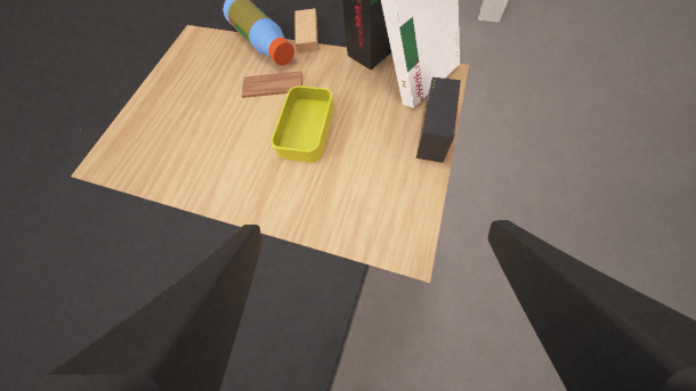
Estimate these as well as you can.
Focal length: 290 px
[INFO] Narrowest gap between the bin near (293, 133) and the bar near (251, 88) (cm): 1
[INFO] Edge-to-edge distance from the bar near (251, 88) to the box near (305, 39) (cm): 4
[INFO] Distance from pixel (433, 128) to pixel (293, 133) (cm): 16
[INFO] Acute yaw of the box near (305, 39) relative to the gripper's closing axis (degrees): 86
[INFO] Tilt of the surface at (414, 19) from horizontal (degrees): 71
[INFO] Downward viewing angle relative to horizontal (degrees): 66
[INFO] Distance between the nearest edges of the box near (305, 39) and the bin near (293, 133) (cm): 8
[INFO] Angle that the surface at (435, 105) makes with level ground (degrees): 1
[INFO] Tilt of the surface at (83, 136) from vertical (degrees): 90
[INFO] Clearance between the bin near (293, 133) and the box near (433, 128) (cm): 10
